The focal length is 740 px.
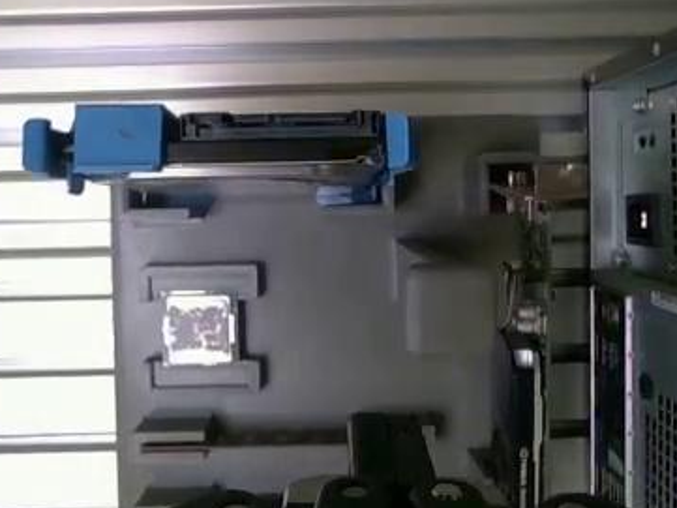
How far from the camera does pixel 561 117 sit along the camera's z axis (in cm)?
37.4

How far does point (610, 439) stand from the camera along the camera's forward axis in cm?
35.3

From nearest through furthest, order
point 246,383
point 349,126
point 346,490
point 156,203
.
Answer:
1. point 346,490
2. point 349,126
3. point 156,203
4. point 246,383

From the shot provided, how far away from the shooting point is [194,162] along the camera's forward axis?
0.722 feet

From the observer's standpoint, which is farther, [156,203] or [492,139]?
[492,139]

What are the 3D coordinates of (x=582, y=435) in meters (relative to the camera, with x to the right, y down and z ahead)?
(0.126, 0.094, 0.389)

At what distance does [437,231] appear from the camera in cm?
37.0

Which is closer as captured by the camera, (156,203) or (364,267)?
(156,203)

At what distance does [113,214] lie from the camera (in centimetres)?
36.7

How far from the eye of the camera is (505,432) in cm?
32.2

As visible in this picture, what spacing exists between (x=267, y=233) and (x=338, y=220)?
36 mm

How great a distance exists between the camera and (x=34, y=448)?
38.3 cm

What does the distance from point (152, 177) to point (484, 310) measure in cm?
11.3

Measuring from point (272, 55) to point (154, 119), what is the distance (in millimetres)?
167

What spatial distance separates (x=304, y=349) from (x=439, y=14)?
18.2 centimetres

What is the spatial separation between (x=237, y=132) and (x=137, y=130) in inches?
1.14

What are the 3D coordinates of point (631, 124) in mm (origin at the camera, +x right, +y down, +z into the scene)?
(140, -62, 351)

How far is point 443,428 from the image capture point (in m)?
0.38

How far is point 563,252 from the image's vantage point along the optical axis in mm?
380

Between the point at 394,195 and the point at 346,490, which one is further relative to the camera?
the point at 394,195

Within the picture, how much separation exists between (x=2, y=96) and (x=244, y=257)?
5.87 inches

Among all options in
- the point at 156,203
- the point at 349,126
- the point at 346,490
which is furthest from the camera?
the point at 156,203

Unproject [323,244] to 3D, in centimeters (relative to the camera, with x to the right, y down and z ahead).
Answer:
(-0.8, -0.5, 36.8)
